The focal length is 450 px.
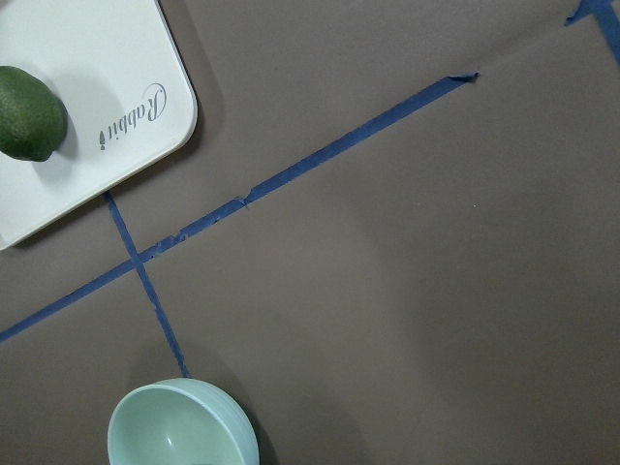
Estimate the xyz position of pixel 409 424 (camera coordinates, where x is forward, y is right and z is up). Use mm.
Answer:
(336, 74, -146)

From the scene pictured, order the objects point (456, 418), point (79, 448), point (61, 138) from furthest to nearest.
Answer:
point (79, 448) → point (61, 138) → point (456, 418)

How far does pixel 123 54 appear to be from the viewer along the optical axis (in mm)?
387

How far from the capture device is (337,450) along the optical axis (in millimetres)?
362

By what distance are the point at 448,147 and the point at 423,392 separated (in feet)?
0.582

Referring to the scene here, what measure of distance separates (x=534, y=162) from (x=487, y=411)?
0.174m

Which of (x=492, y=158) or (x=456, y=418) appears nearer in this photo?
(x=492, y=158)

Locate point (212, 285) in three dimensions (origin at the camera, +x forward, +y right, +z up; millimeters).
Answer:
(386, -85, -47)

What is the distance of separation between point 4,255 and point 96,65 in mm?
239

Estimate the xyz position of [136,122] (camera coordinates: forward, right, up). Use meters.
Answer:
(0.391, -0.153, 0.095)

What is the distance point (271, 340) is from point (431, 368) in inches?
5.08

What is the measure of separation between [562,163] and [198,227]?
0.277m

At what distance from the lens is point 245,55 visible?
1.137 feet

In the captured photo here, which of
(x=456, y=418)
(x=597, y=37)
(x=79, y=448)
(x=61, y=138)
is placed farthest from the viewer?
(x=79, y=448)

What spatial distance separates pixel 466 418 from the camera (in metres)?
0.320

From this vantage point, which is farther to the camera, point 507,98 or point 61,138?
point 61,138

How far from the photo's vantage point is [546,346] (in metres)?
0.294

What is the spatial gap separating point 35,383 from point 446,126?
499 millimetres

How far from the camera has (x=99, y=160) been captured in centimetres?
41.3

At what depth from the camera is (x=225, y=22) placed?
0.350m

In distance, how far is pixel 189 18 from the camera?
361mm

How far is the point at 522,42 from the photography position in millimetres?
276
